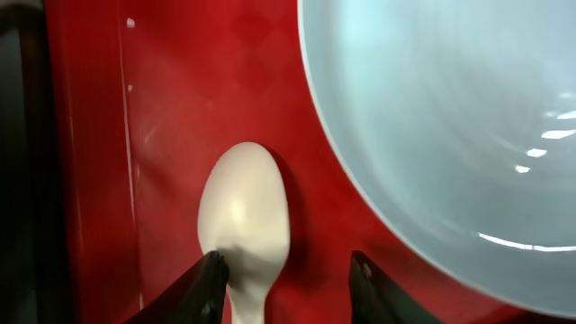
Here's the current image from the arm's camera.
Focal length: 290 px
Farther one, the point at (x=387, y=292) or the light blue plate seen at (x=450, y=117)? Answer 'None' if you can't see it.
the light blue plate seen at (x=450, y=117)
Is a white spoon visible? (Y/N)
Y
